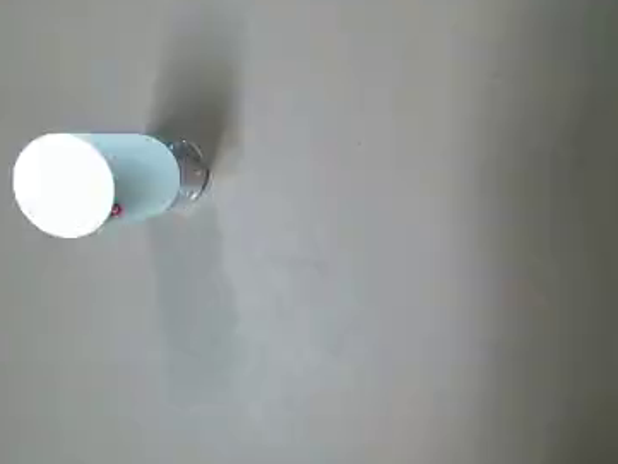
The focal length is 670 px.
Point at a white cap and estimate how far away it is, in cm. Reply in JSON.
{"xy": [62, 180], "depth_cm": 38.0}
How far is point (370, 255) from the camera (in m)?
0.564
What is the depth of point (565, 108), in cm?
53.4
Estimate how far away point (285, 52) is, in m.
0.529
